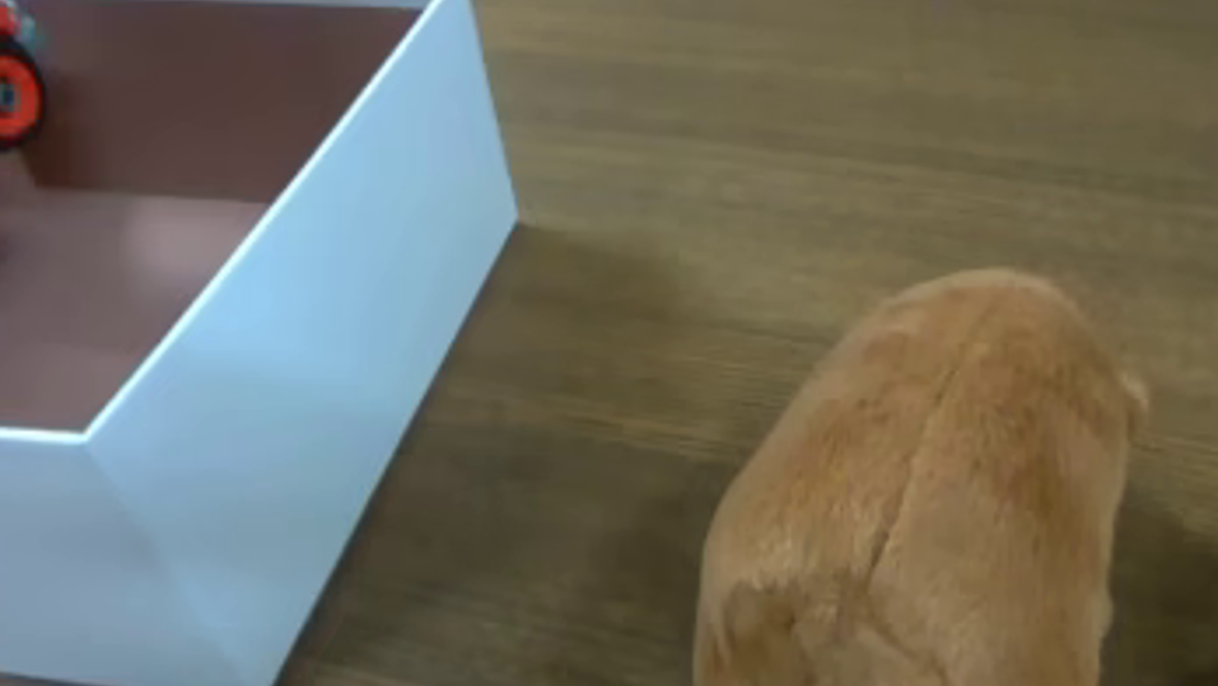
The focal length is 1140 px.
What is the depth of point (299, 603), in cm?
27.2
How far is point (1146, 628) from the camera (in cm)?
26.9
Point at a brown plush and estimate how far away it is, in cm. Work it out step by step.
Location: (904, 596)
Edges: (760, 447), (1107, 599)
Size in pixels = √((1107 − 760)² + (599 − 447)²) = 379 px
Actual size ≈ 7.1 cm
Distance = focal length × actual size / size in pixels = 1140 × 7.1 / 379 = 21.4 cm
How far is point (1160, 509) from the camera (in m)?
0.294
